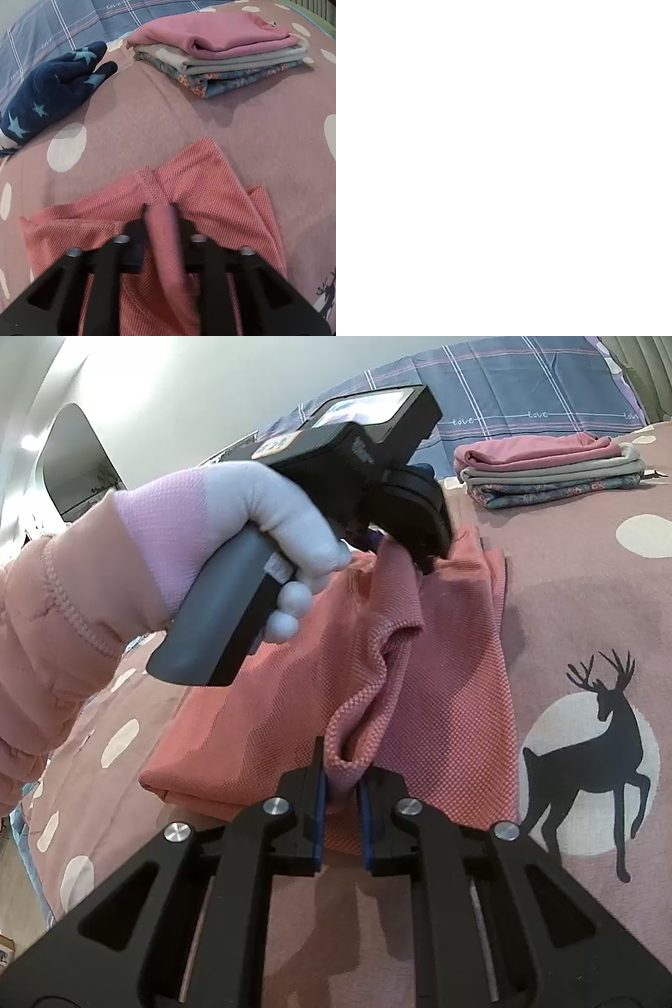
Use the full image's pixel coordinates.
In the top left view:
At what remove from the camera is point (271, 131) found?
0.404 ft

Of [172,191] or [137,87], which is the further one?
[137,87]

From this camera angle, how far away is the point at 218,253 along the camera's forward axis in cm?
6.6

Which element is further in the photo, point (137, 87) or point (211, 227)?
point (137, 87)

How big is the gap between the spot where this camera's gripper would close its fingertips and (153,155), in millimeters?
47

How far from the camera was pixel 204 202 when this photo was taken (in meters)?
0.11

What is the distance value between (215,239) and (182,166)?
0.06 m

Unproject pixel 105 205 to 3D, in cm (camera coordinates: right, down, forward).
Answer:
(-5.1, 3.1, 12.2)

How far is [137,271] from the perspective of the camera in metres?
0.06

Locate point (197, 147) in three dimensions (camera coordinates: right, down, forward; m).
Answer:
(0.024, -0.017, 0.128)

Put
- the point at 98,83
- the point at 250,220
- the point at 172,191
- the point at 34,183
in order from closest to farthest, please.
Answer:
the point at 250,220, the point at 172,191, the point at 34,183, the point at 98,83

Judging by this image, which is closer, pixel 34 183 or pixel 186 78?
pixel 186 78

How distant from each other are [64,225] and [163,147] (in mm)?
110

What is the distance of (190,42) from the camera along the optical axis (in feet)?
0.30

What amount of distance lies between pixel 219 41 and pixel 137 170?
141 mm

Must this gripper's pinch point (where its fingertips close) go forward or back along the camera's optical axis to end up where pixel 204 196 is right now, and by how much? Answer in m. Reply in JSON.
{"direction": "back", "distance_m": 0.020}

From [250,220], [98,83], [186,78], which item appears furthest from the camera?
[98,83]

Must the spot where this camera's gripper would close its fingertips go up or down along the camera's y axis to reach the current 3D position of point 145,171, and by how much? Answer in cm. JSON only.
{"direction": "up", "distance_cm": 3.2}

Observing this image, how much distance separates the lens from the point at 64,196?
14.3cm

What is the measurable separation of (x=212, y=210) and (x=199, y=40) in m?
0.13

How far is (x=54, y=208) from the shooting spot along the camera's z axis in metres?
0.12

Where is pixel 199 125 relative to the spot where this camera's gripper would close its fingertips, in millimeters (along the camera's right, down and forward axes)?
(35, -74, 10)

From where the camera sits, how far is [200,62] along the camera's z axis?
111 mm

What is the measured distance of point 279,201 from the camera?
102 mm

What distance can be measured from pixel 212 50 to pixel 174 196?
0.415 ft

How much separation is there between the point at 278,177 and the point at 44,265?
8.32 inches

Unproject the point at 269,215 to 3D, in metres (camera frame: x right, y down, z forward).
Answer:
(0.075, 0.035, 0.097)
